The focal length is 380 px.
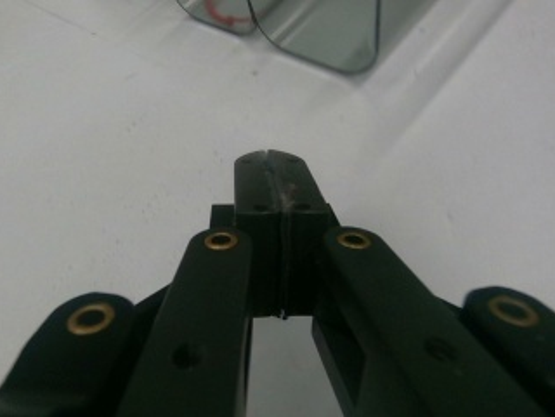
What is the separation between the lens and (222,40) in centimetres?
18.2

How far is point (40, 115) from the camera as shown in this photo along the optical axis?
0.607ft

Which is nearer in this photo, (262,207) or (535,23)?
(262,207)

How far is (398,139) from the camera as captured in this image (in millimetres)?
136

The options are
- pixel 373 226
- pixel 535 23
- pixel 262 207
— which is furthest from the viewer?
pixel 535 23

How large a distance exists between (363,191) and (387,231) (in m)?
0.016

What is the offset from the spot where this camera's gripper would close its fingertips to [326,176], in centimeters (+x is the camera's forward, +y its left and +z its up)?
(2.7, -2.1, 0.7)

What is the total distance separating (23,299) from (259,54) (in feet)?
0.465

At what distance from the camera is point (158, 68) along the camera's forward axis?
18.3 centimetres

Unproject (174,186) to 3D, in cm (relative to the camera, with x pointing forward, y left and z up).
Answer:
(14.6, 4.1, 0.9)

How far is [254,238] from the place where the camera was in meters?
0.086

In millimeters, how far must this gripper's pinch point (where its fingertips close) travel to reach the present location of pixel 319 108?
58

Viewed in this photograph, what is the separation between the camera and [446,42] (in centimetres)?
15.3

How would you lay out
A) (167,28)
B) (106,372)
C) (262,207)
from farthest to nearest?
1. (167,28)
2. (262,207)
3. (106,372)

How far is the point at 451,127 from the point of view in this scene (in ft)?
0.442

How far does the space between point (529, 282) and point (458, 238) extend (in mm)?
20

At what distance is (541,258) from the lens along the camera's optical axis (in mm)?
109

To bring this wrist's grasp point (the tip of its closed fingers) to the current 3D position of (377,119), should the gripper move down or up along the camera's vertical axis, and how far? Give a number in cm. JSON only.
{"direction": "up", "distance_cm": 2.9}

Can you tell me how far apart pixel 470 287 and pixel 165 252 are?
0.097 metres

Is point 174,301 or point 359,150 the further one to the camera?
point 359,150

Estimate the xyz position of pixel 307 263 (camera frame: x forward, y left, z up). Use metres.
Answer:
(0.089, -0.007, -0.013)

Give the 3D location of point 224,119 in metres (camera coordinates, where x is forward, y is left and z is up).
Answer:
(0.158, 0.022, 0.038)

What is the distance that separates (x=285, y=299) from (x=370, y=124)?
8.0cm

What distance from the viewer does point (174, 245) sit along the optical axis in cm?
13.3

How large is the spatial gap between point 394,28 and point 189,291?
14.7 centimetres

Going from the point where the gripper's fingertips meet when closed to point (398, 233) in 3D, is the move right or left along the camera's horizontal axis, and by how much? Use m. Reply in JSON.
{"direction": "right", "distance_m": 0.041}

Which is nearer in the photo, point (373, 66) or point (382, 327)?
point (382, 327)
